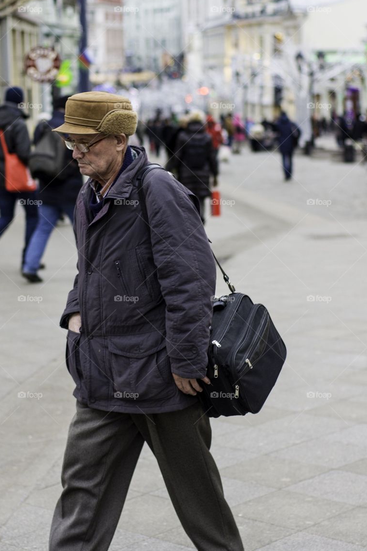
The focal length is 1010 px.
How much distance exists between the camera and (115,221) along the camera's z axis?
124 inches

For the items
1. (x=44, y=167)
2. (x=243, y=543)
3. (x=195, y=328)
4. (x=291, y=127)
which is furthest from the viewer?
(x=291, y=127)

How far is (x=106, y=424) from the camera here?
318 centimetres

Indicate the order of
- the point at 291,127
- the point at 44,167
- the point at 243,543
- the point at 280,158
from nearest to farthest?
the point at 243,543, the point at 44,167, the point at 291,127, the point at 280,158

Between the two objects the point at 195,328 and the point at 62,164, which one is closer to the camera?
the point at 195,328

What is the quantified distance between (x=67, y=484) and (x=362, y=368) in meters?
3.65

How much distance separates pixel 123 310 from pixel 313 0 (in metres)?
75.9

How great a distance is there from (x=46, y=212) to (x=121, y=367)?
6845 mm

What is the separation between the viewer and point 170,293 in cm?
307

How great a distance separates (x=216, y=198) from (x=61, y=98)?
10.8ft

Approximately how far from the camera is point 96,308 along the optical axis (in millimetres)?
3179

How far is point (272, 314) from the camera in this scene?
8280 mm

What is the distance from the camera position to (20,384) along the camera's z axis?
616cm

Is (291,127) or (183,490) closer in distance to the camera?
(183,490)

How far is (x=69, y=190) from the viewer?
9.84m

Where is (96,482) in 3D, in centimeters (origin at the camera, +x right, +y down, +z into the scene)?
(-27, 65, 318)

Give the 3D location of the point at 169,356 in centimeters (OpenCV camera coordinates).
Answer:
(-4, 25, 310)

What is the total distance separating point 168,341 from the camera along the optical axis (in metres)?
3.08

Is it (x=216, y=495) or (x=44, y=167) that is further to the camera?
(x=44, y=167)

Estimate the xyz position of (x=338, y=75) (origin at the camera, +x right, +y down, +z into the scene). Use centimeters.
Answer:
(937, -1207, 6118)

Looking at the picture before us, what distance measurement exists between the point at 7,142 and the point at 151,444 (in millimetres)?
7266

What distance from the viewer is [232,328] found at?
318cm

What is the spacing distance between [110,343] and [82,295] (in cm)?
20
